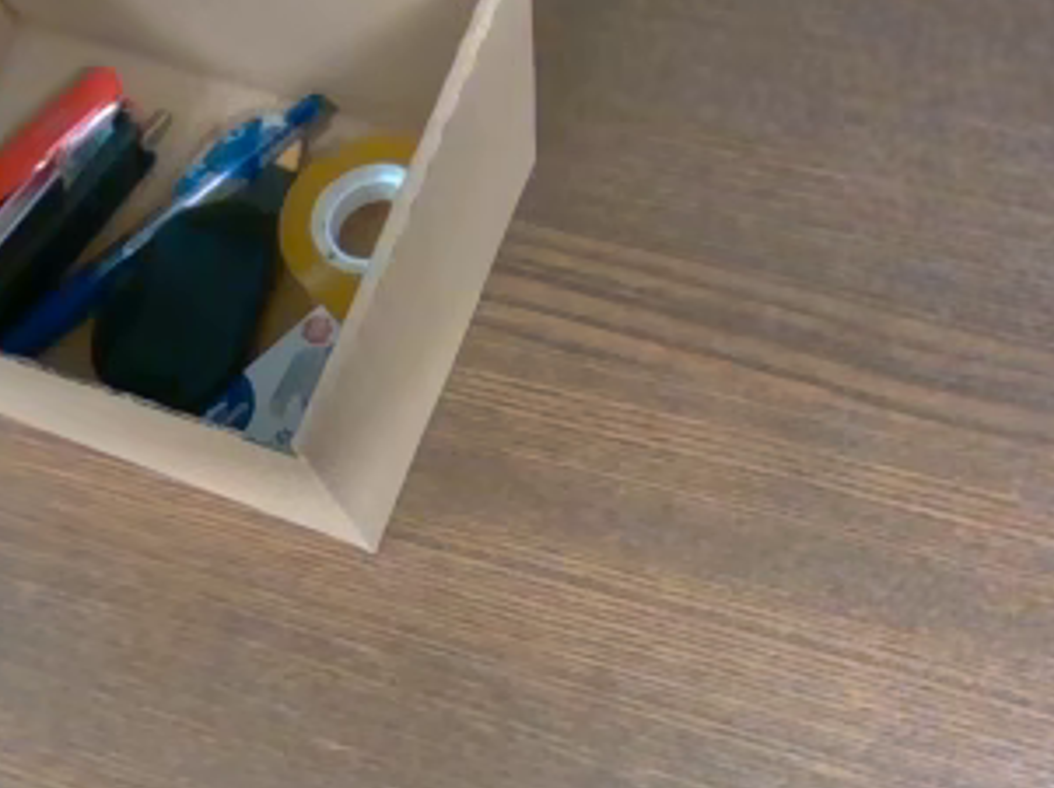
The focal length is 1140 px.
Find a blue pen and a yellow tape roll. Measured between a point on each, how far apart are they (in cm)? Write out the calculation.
Blue pen: pixel (243, 155), depth ≈ 35.5 cm
Yellow tape roll: pixel (351, 180), depth ≈ 34.1 cm
Offset across the image ≈ 3.6 cm
Depth offset = 35.5 − 34.1 = 1.4 cm
Total distance = √(offset across the image² + depth offset²) = √(3.6² + 1.4²) = 3.9 cm
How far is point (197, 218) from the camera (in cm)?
35.2
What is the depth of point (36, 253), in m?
0.35
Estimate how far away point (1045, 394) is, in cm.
31.7
